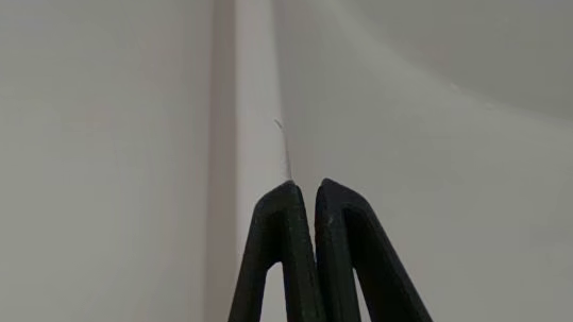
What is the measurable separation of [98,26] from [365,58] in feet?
0.514

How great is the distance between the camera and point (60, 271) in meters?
0.239

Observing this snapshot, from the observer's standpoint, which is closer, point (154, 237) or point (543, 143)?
point (154, 237)

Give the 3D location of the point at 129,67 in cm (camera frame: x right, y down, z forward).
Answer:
(-7.7, -4.5, 33.6)

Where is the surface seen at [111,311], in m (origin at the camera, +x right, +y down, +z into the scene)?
(-0.061, 0.052, 0.231)

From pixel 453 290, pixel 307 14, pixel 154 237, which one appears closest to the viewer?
pixel 154 237

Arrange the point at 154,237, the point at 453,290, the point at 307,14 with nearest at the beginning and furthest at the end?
the point at 154,237 < the point at 453,290 < the point at 307,14

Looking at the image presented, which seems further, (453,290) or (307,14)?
(307,14)

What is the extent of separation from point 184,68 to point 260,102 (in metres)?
0.136

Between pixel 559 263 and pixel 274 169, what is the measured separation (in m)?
0.238

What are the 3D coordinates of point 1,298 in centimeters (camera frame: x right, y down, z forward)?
(-9.8, 4.7, 22.7)

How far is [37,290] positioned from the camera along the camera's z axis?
232mm

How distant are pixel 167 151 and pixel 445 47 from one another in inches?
8.27

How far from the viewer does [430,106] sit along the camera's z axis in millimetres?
434

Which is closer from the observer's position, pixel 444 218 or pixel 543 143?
pixel 444 218

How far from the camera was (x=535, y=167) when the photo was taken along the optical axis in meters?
0.426

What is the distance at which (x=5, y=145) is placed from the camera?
0.282 m

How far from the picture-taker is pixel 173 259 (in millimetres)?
253

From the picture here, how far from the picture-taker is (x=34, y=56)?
330 millimetres

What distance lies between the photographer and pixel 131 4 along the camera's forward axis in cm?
37.7

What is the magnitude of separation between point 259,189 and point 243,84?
0.169ft

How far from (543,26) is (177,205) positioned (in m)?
0.270

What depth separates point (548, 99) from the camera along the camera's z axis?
0.451 m
